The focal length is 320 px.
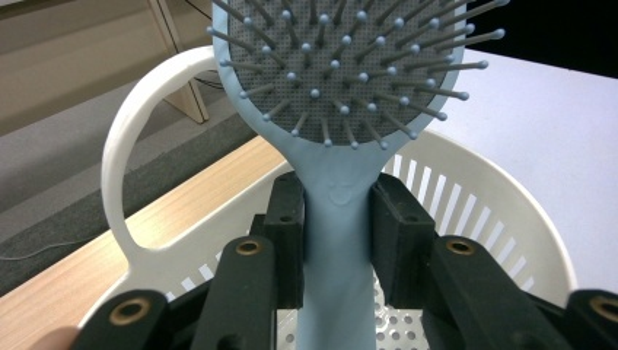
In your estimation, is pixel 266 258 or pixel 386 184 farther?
pixel 386 184

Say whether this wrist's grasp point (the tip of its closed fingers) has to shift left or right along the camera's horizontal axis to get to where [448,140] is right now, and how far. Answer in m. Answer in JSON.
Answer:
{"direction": "right", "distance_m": 0.050}

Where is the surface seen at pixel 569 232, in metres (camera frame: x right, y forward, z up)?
(0.178, 0.213, -0.040)

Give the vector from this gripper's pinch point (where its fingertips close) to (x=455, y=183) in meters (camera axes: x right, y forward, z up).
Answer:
(0.055, 0.028, 0.003)

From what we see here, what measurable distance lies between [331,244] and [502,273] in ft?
0.14

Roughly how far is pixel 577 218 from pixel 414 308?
21.6cm

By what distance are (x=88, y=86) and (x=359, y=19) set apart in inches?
59.01

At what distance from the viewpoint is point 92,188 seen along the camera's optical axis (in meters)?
1.38

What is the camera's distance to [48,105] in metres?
1.19

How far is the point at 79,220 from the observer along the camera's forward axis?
1240 millimetres

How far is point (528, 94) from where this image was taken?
33.5 centimetres

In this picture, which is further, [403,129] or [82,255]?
[82,255]

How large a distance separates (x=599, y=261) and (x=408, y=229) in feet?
0.68

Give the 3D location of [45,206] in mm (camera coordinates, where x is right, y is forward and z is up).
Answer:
(-1110, 1326, -135)

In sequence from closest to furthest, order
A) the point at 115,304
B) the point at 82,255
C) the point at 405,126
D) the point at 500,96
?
the point at 115,304
the point at 405,126
the point at 82,255
the point at 500,96

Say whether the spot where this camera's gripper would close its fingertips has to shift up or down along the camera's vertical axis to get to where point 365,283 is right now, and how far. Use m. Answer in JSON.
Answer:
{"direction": "down", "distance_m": 0.026}

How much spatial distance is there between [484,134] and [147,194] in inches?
51.91

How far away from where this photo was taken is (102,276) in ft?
0.83

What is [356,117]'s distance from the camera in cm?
8.1

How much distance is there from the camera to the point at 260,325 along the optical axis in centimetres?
4.9

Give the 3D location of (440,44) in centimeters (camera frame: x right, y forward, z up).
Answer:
(3.2, 7.6, 3.1)

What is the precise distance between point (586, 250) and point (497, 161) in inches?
3.60

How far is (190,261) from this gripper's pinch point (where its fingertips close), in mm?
68

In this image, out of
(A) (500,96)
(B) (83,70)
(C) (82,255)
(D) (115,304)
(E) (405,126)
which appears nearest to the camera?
(D) (115,304)

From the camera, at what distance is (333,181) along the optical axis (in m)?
0.09

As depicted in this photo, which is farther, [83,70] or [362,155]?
[83,70]

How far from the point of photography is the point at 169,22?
51.41 inches
